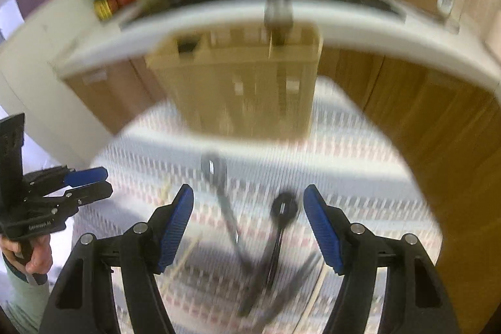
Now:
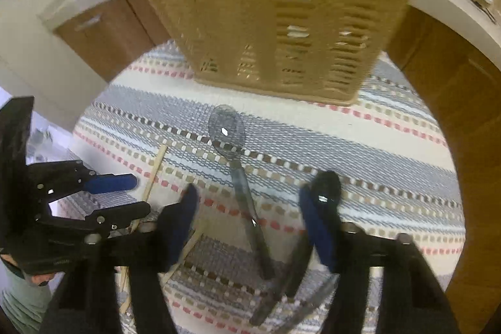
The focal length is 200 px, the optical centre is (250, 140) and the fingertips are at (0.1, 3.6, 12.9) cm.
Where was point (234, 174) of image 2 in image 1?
[220, 197]
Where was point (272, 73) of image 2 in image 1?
[242, 124]
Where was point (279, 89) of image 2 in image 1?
[250, 133]
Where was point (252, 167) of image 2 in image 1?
[233, 192]
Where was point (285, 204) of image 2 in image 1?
[257, 217]
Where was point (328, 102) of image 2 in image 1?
[287, 138]
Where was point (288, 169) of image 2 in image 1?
[258, 191]
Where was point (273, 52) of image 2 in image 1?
[240, 110]
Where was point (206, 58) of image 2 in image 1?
[197, 116]
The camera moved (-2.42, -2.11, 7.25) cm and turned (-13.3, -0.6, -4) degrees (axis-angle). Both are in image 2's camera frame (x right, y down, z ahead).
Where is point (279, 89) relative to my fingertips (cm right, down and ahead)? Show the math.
In image 1: (250, 133)
Lens distortion: small
With the camera's turn undone = (250, 133) rotated by (13.3, 0.6, 4) degrees = (254, 85)
Disparity in x = 254 - 279 = -25 px
Pixels from centre = 254 - 250 = 4 px
Depth = (focal length * move right - pixels from centre * move ahead) / disparity = (200 * (-2.42) - 4 * 7.25) / (-25) = (-484 - 29) / (-25) = -513 / (-25) = 20.5 cm
Right of the camera = (x - centre x) * depth / focal length = (279 - 250) * 20.5 / 200 = 3.0 cm
Down from the camera = (y - centre y) * depth / focal length = (89 - 140) * 20.5 / 200 = -5.2 cm
From the fingertips = (right, down, depth) - fingertips = (3.0, -5.2, 20.5) - (0.1, 3.6, 12.9) = (2.9, -8.8, 7.6) cm
Between the fingers? no
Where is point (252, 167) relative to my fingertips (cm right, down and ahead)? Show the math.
In image 1: (233, 192)
Lens distortion: small
With the camera's turn undone = (233, 192) rotated by (13.3, 0.6, 4) degrees = (234, 143)
Disparity in y = 143 - 167 = -24 px
Pixels from centre = 143 - 140 = 3 px
Depth = (focal length * move down - pixels from centre * move ahead) / disparity = (200 * (-2.11) - 3 * 7.25) / (-24) = (-422 - 21.75) / (-24) = -443.75 / (-24) = 18.5 cm
Right of the camera ~ 0.3 cm
Down from the camera ~ 2.6 cm
From the fingertips = (right, down, depth) - fingertips = (0.3, 2.6, 18.5) - (0.1, 3.6, 12.9) = (0.2, -1.0, 5.6) cm
Between the fingers? no
